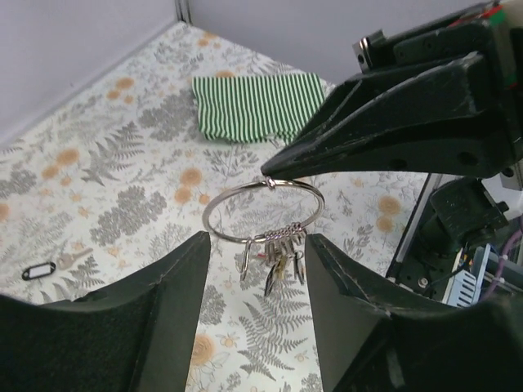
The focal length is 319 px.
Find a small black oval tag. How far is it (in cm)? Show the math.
Location: (37, 270)
Opposite edges: (21, 275), (56, 267)
Span in pixels = sqrt((56 - 21)**2 + (275 - 267)**2) = 36 px
Actual span ~ 5.1 cm
Depth = focal length * actual span / span in pixels = 319 * 5.1 / 36 = 45.2 cm
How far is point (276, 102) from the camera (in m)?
0.666
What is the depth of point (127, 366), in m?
0.064
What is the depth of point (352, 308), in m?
0.078
